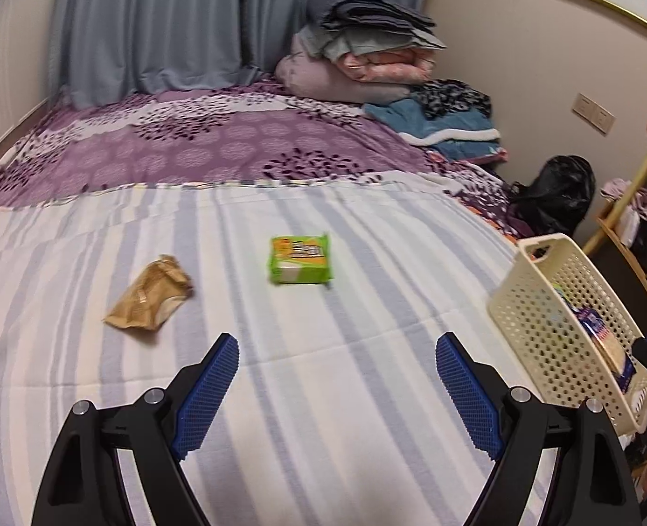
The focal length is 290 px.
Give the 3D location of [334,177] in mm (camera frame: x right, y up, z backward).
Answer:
(26, 208, -676)

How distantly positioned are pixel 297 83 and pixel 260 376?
1.173m

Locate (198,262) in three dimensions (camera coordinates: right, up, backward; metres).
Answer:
(-0.150, 0.001, -0.321)

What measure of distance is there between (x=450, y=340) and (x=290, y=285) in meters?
0.233

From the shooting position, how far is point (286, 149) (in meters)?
0.734

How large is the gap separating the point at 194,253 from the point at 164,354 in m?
0.143

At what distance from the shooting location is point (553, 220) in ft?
2.159

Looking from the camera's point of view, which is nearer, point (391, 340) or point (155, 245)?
point (391, 340)

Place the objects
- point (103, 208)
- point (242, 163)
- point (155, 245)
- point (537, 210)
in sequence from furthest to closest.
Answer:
point (537, 210)
point (242, 163)
point (103, 208)
point (155, 245)

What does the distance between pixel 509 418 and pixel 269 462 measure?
188 millimetres

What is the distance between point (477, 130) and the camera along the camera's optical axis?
0.970 m

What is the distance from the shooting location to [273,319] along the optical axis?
28.2cm

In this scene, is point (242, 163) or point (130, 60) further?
point (130, 60)

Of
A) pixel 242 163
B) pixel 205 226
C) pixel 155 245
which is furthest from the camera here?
pixel 242 163

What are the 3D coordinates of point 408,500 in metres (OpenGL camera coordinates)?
(0.066, -0.193, -0.165)

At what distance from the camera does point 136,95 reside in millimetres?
919

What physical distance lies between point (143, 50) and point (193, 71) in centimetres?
27.9

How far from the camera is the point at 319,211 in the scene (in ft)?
1.489

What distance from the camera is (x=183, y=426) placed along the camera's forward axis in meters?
0.065

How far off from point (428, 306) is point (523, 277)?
0.121 metres

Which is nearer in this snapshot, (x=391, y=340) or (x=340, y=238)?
(x=391, y=340)

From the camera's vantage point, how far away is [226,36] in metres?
0.886

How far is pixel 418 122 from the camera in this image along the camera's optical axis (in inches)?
40.27
